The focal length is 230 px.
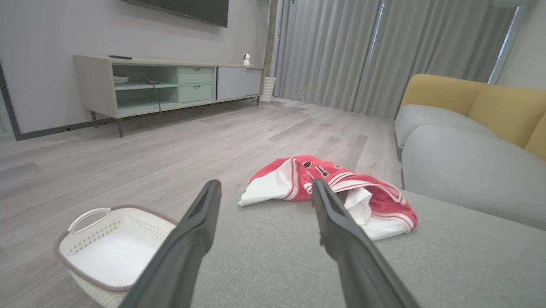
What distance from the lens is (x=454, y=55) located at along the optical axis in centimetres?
305.5

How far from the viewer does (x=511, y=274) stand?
0.291m

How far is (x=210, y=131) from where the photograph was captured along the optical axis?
195.8 centimetres

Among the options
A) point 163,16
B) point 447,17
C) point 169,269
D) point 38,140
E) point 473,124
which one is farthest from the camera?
point 447,17

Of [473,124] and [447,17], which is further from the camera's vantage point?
[447,17]

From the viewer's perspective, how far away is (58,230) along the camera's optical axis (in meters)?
0.732

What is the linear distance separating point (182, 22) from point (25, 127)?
1.542 m

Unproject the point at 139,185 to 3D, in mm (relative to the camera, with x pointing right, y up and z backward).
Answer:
(-639, -152, -1053)

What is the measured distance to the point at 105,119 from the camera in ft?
5.855

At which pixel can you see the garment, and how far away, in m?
[377, 204], 0.386 m

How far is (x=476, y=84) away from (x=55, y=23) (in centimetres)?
360.2

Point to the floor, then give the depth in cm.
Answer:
(106, 158), 126.8 cm

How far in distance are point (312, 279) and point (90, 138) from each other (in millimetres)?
1788

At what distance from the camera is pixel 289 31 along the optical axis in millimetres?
3904

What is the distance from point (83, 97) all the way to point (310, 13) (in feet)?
11.105

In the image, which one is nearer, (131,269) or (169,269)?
(169,269)

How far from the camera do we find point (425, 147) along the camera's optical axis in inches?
44.44

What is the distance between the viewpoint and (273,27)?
3272 mm

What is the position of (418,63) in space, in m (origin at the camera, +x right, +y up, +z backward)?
(2.012, 1.260, -3.251)

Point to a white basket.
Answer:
[83, 216]
